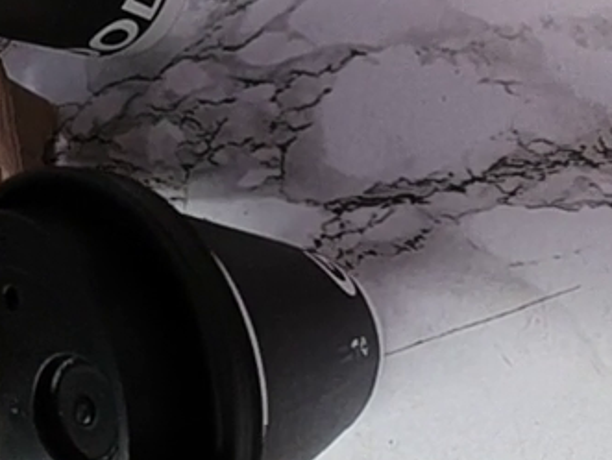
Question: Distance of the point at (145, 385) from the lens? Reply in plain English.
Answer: The point at (145, 385) has a depth from the camera of 0.089 m.

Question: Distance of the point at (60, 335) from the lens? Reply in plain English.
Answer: The point at (60, 335) has a depth from the camera of 0.092 m.

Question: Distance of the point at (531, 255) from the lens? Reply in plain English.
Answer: The point at (531, 255) has a depth from the camera of 0.178 m.

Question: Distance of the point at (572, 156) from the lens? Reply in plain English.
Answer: The point at (572, 156) has a depth from the camera of 0.174 m.

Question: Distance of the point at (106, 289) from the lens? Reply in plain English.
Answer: The point at (106, 289) has a depth from the camera of 0.091 m.

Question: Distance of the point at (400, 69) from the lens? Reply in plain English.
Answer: The point at (400, 69) has a depth from the camera of 0.199 m.

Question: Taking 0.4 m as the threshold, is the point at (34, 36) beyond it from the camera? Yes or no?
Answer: no

